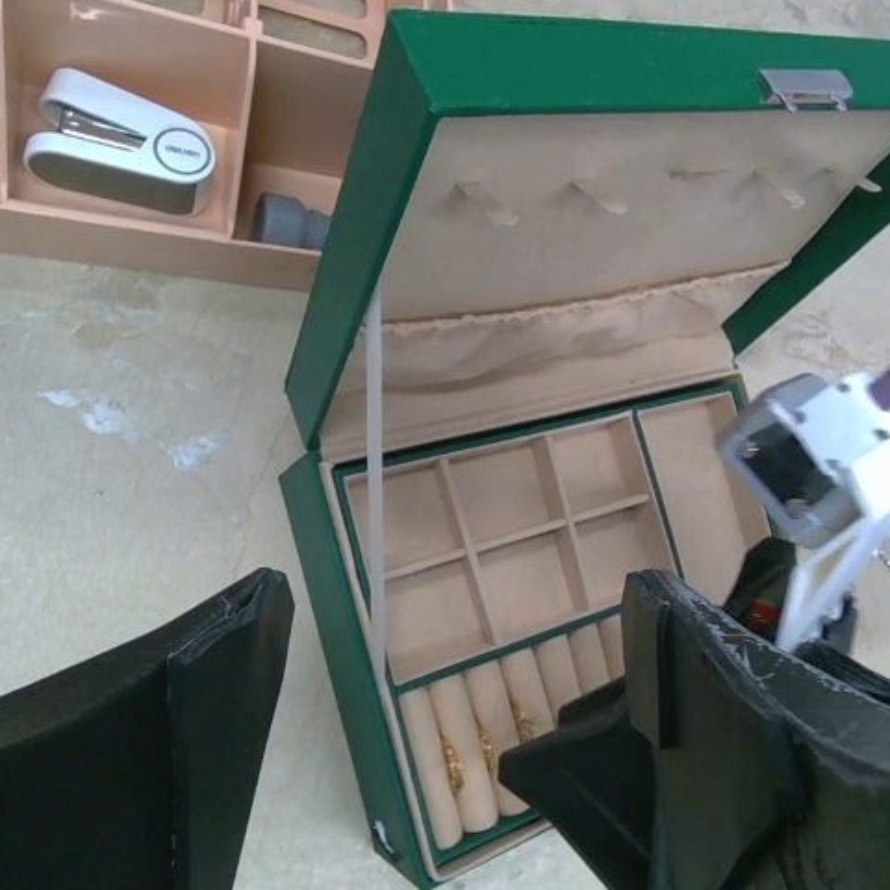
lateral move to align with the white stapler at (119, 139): 13.9 centimeters left
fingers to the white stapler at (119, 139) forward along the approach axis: 20.8 centimeters
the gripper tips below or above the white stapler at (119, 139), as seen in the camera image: below
